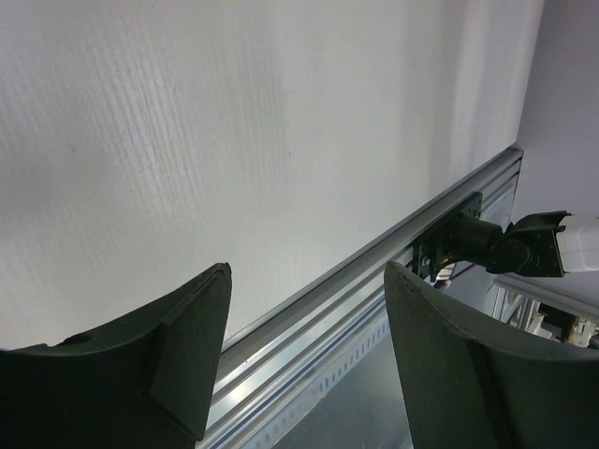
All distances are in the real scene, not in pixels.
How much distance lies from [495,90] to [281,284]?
17.34 inches

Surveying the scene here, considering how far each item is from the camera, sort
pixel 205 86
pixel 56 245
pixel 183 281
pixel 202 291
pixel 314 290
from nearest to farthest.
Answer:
pixel 202 291 → pixel 56 245 → pixel 205 86 → pixel 183 281 → pixel 314 290

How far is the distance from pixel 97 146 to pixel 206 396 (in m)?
0.132

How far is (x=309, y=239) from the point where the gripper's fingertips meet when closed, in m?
0.171

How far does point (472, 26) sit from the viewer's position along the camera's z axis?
1.372 feet

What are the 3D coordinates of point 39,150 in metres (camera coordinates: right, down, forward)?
(-0.118, -0.034, 0.162)

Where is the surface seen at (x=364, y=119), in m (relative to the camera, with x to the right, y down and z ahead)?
(0.053, -0.094, 0.324)

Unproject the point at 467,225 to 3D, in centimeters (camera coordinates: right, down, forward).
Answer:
(22.8, 0.1, 50.8)

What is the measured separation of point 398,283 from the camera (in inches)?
5.01

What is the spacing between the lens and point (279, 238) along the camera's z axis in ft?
0.956

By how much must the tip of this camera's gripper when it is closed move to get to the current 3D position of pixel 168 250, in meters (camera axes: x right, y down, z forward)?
(-0.084, -0.004, 0.074)

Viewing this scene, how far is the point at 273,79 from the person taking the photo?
24.2cm

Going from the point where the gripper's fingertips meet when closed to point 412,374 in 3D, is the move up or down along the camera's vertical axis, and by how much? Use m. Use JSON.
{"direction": "down", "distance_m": 0.026}

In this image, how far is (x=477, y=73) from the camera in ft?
1.528

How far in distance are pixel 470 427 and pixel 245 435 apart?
0.313 m

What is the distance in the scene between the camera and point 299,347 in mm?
354

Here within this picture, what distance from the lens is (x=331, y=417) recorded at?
1.478 ft

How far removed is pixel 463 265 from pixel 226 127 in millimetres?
515

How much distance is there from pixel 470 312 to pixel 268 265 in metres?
0.212

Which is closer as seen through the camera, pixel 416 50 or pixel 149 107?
pixel 149 107

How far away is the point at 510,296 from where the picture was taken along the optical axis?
1.028m

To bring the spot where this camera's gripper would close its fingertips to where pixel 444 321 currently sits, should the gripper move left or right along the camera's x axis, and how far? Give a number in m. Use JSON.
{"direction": "right", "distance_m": 0.032}

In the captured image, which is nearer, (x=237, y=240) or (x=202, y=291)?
(x=202, y=291)

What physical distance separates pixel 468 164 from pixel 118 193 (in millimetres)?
489

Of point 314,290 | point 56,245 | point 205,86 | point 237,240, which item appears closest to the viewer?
point 56,245

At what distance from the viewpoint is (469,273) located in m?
0.689

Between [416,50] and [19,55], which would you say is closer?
[19,55]
